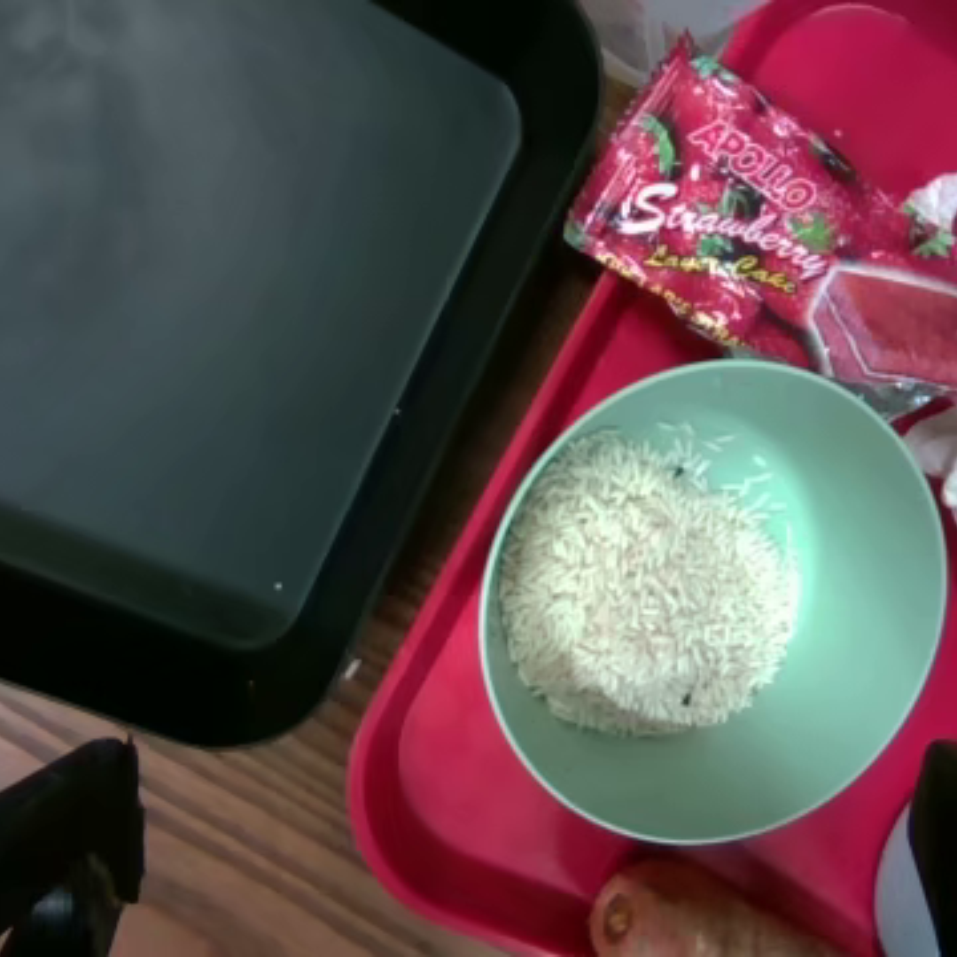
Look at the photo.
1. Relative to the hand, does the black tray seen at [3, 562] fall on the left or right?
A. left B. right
A
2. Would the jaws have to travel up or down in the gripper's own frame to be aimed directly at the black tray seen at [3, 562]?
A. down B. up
A
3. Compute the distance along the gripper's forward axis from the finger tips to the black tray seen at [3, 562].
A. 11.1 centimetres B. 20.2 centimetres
A
